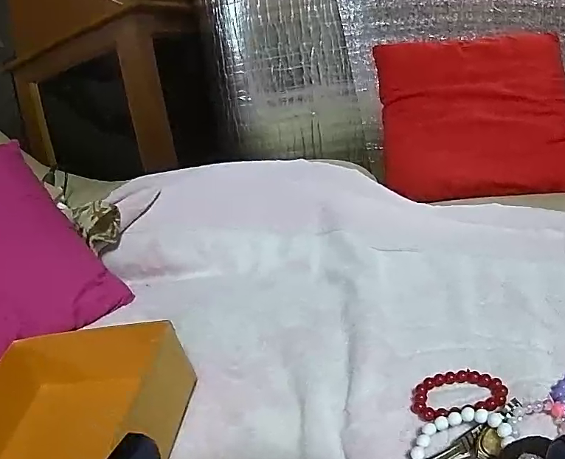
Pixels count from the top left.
> In this picture, how far from the camera is the point at x=457, y=105? Give it in millimeters. Return JSON.
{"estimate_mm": 820}
> the pale pink towel seen at x=321, y=318 further than 600 mm from cam
Return JSON.
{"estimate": false}
> How far is the open orange box seen at x=56, y=429 located from the pale pink towel seen at x=321, y=318? Give it in millimeters. Return JSON.
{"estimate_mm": 279}
> Tell me how far into the scene the red cushion seen at x=480, y=115 sits, measured from the camera. Give it in millimeters. Return JSON.
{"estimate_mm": 794}
> What depth does the camera see the open orange box seen at x=56, y=429 at? Give it in millimeters. Return JSON.
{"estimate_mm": 349}
> depth check: the point at x=211, y=391 beyond the point at x=509, y=178? Return JSON.
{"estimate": false}
> Can you tell how far the point at x=52, y=27 is from the camera? Give it in millimeters. Return JSON.
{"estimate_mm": 909}
